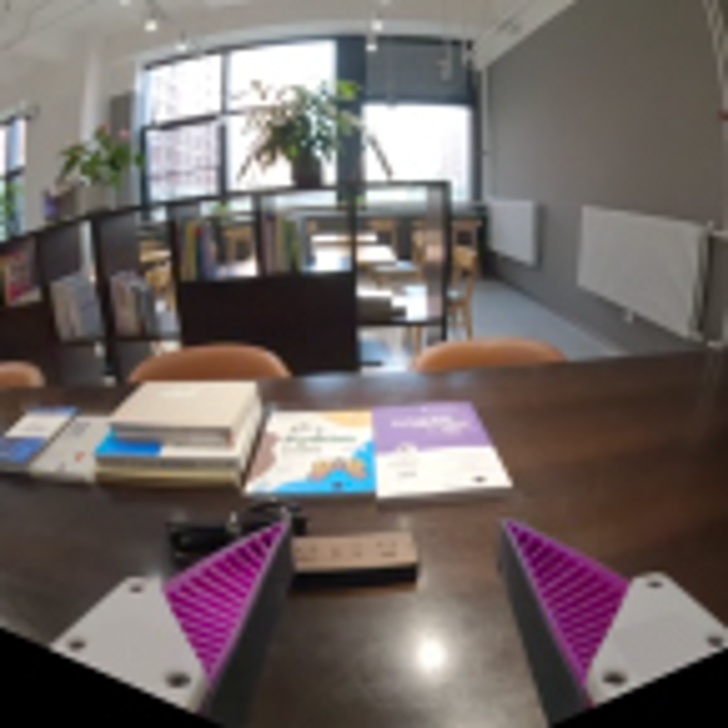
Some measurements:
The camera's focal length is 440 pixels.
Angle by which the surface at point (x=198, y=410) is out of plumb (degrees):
89
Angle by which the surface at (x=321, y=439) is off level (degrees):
1
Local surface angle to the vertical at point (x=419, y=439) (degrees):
89
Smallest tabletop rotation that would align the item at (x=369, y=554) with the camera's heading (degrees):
89
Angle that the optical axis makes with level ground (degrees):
22
